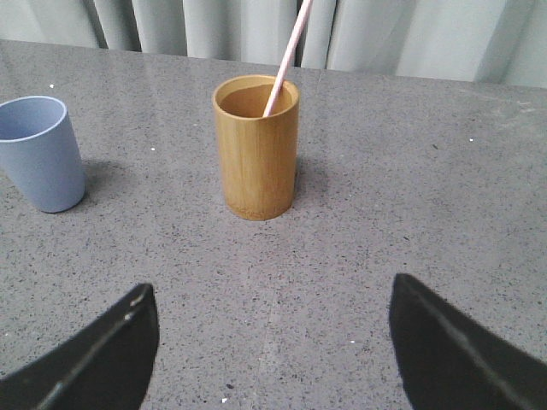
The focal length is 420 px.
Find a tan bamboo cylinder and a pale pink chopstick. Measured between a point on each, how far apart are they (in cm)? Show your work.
Tan bamboo cylinder: pixel (255, 146), depth: about 37.7 cm
Pale pink chopstick: pixel (290, 52), depth: about 40.1 cm
Offset in the image plane: about 9.7 cm
Depth offset = 40.1 - 37.7 = 2.4 cm
Total distance = sqrt(offset in the image plane^2 + depth offset^2) = sqrt(9.7^2 + 2.4^2) = 10.0 cm
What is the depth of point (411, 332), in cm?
10.1
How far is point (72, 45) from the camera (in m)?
0.756
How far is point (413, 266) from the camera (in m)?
0.408
